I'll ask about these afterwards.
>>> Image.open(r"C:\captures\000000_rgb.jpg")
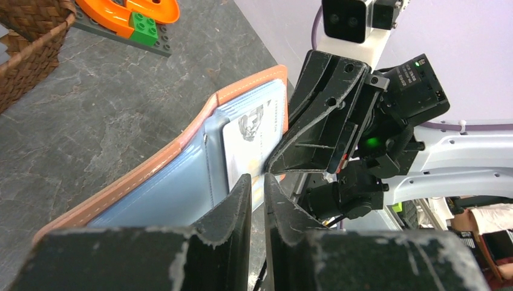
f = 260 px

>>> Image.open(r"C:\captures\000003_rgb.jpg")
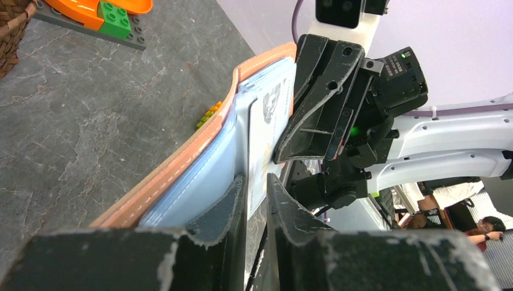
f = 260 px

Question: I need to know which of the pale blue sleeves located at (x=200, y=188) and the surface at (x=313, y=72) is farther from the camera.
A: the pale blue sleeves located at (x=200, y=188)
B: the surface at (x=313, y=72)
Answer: B

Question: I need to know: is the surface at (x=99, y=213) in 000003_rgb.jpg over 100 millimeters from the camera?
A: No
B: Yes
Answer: B

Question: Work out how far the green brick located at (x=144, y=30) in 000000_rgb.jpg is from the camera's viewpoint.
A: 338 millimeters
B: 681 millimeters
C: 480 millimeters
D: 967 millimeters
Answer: A

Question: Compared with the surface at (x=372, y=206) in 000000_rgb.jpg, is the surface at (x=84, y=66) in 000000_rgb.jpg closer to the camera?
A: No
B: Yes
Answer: B

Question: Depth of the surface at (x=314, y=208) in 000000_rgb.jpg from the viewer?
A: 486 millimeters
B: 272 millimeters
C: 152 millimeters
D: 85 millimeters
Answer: A

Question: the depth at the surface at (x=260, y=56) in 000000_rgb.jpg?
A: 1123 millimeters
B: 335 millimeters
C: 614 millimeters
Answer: C

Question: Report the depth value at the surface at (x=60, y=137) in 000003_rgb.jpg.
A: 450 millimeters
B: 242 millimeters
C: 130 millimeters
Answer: B

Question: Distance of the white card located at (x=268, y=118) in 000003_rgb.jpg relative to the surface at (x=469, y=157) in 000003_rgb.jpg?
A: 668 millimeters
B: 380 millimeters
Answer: B

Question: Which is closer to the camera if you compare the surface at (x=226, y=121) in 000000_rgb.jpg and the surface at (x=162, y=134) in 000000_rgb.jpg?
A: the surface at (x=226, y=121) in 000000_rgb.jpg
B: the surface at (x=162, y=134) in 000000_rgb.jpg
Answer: A

